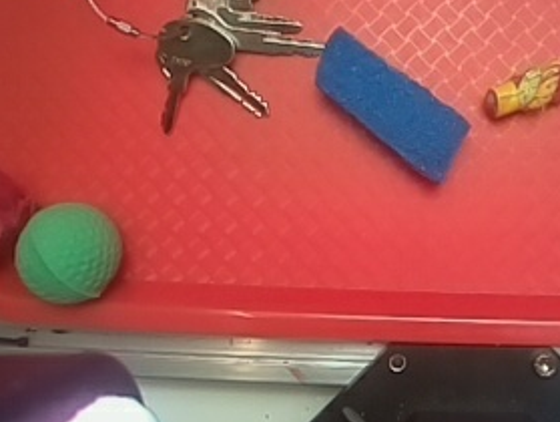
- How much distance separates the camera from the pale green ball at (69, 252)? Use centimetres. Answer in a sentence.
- From the viewpoint of this photo, the pale green ball at (69, 252) is 27.5 centimetres away.
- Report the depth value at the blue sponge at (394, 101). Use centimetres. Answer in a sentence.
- The camera sees the blue sponge at (394, 101) at a depth of 27.4 centimetres.
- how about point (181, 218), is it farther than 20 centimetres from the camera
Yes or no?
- Yes
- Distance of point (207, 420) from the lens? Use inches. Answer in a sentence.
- Measured from the camera, point (207, 420) is 12.0 inches away.
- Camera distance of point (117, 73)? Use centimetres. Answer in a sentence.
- The camera is separated from point (117, 73) by 30.7 centimetres.
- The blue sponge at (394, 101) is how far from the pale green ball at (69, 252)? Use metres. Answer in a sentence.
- Going straight from the pale green ball at (69, 252) to the blue sponge at (394, 101) covers 0.144 metres.
